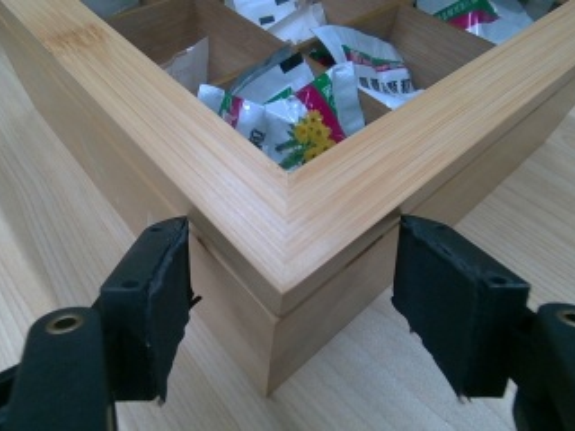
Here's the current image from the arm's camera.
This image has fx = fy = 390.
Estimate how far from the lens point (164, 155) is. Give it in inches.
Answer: Looks like 3.5 in.
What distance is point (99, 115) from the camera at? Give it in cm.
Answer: It's about 10.6 cm away.
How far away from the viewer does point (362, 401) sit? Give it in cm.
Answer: Somewhere near 15.0 cm.
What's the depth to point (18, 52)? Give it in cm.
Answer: About 17.7 cm from the camera.
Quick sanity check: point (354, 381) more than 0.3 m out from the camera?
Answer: No.
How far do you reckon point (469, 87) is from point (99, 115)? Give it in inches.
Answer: 4.4 in or so.
